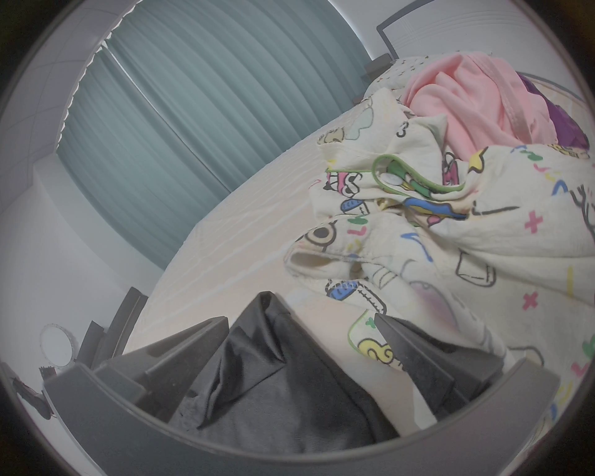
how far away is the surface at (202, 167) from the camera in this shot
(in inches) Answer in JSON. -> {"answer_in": 50.4}
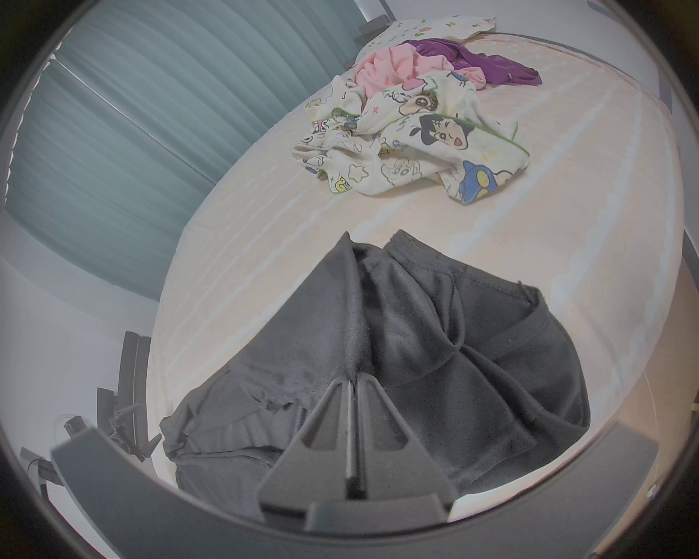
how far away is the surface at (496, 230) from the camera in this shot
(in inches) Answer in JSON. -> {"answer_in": 4.8}
